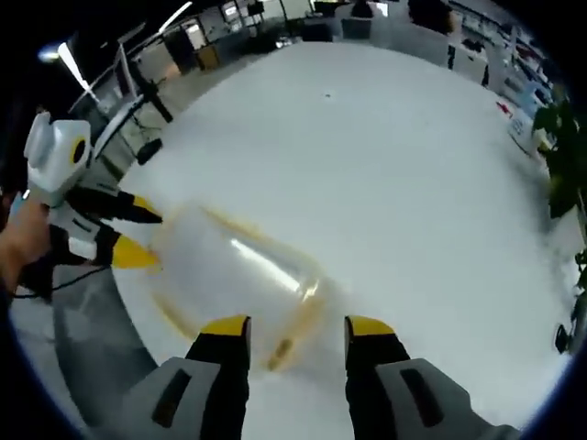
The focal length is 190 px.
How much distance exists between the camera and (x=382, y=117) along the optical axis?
0.952 ft

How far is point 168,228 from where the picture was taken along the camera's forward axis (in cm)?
27.9

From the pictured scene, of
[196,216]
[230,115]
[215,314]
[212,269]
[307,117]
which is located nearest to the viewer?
[215,314]

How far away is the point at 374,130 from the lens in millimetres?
279

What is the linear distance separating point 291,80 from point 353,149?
1.112 feet

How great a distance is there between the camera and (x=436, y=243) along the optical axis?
18.6cm

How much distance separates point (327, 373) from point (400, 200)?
21.8cm

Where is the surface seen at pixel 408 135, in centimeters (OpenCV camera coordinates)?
(19.0, -15.2, 26.2)

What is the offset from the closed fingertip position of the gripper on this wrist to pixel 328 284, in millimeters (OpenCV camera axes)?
(23, 7, 68)

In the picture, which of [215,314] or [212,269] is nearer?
[215,314]

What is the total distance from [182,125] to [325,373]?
65.5cm

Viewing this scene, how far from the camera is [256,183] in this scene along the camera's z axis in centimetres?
27.5

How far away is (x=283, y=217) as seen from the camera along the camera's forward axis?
24.1 centimetres

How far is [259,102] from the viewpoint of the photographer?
0.392 meters

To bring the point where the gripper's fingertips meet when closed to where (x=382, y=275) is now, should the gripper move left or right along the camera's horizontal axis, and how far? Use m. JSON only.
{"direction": "right", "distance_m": 0.080}

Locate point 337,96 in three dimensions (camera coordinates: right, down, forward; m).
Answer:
(0.088, -0.274, 0.343)

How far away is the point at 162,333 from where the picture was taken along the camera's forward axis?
0.204 meters

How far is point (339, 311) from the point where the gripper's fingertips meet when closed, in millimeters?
72

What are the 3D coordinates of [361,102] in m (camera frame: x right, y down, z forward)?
(0.134, -0.250, 0.322)

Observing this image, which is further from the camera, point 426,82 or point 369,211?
point 426,82

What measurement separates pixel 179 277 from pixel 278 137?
0.275 meters

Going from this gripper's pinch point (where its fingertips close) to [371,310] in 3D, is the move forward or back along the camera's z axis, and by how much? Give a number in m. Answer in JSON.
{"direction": "forward", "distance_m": 0.047}

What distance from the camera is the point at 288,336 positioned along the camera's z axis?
0.180 m

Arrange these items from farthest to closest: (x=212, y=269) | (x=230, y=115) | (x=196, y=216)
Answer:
1. (x=230, y=115)
2. (x=196, y=216)
3. (x=212, y=269)

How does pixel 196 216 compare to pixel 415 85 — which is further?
pixel 415 85

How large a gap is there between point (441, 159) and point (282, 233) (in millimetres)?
269

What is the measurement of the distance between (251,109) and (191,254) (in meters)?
0.339
